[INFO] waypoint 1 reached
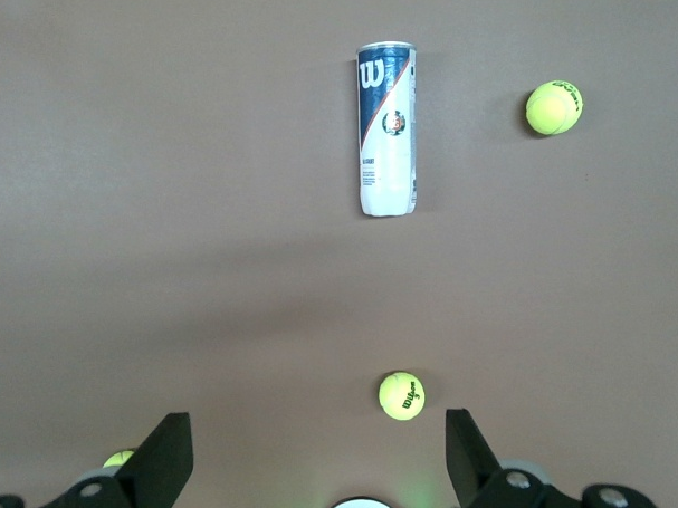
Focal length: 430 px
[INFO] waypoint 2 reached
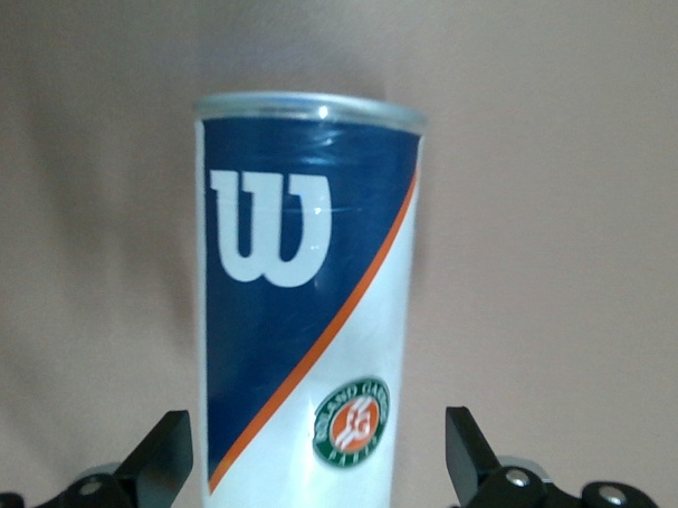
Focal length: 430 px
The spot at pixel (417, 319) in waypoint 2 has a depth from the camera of 200 mm.
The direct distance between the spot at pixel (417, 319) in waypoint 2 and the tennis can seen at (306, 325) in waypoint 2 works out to 92 mm.
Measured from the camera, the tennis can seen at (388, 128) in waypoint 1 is 540 mm away.
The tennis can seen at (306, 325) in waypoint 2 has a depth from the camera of 122 mm.
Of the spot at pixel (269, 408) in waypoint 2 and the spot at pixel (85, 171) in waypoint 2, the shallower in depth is the spot at pixel (269, 408) in waypoint 2.
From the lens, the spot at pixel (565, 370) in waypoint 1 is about 647 mm away.
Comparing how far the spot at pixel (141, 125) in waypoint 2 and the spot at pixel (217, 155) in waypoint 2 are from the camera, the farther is the spot at pixel (141, 125) in waypoint 2.
